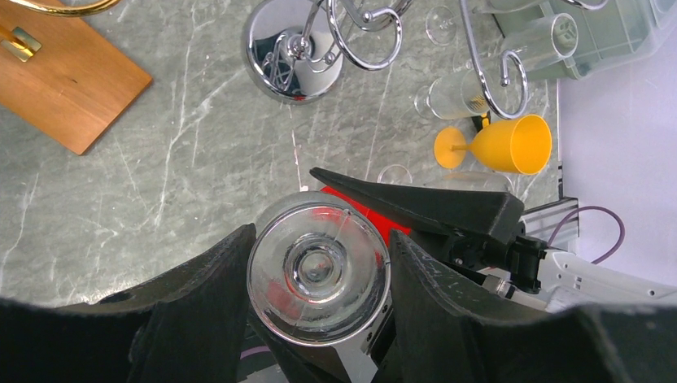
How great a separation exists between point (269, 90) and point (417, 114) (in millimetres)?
259

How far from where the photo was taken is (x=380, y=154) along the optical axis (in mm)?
575

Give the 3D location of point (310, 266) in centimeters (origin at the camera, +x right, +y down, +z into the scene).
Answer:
(-1.1, 2.9, 13.5)

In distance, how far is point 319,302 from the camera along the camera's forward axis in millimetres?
134

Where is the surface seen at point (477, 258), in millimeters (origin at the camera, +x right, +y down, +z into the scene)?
(73, 35, 184)

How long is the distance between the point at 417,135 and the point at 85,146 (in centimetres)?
47.1

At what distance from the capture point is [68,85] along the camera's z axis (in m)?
0.377

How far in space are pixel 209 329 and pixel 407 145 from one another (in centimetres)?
54.0

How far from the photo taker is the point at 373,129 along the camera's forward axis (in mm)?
565

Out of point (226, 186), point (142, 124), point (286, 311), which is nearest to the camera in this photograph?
point (286, 311)

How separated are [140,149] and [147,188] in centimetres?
4.9

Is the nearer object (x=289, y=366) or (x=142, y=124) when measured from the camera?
(x=289, y=366)

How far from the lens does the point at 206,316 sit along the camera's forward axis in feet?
0.288

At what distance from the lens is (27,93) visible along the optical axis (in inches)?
14.30

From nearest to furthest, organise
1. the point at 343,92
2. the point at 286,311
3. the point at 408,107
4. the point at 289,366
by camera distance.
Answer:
the point at 286,311 → the point at 289,366 → the point at 343,92 → the point at 408,107

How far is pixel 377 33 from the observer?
1.815 ft

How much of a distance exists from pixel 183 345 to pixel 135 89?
415 millimetres

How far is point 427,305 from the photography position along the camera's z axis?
8.1 centimetres

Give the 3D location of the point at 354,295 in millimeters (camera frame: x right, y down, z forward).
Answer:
(6, 41, 137)

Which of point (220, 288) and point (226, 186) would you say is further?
point (226, 186)

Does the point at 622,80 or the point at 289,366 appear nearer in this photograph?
the point at 289,366

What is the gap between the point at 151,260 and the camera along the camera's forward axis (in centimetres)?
44.7

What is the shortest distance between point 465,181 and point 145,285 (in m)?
0.642
